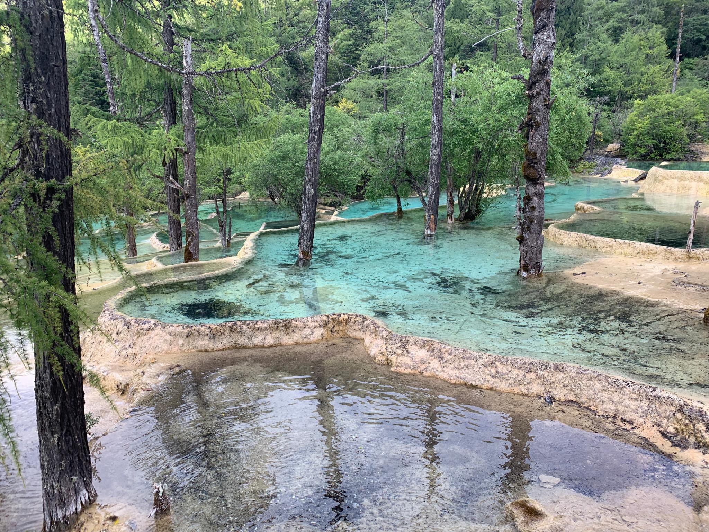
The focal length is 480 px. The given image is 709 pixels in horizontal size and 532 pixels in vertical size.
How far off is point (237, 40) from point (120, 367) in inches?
408

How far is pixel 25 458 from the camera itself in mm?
5793

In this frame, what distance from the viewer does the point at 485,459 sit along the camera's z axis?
207 inches

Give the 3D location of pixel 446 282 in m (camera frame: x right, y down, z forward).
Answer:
(2.06, 0.37, 10.71)

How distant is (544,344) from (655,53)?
48700 mm

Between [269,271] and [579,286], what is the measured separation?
714 cm

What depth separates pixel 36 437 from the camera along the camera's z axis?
6.27 meters

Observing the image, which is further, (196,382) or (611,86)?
(611,86)

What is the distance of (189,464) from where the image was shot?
5.34 m

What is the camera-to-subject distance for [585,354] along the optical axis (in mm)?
6910

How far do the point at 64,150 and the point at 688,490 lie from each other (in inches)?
254

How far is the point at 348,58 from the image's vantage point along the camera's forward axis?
46688 millimetres

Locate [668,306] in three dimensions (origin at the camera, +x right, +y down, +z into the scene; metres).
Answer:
(5.55, 0.71, 8.42)

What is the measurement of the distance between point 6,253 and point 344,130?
22087 millimetres

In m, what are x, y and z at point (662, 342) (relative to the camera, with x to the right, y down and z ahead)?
(4.66, 1.15, 7.20)

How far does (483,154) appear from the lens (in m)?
16.4

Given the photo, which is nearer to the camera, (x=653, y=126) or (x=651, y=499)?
(x=651, y=499)

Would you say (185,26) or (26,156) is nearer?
(26,156)

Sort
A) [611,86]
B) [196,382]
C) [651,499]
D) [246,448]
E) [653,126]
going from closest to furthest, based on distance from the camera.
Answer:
1. [651,499]
2. [246,448]
3. [196,382]
4. [653,126]
5. [611,86]

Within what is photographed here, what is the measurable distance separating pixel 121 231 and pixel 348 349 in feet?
15.5

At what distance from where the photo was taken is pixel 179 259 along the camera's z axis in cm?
1470

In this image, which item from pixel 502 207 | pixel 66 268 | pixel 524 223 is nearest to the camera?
pixel 66 268

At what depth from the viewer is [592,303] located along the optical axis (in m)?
8.95
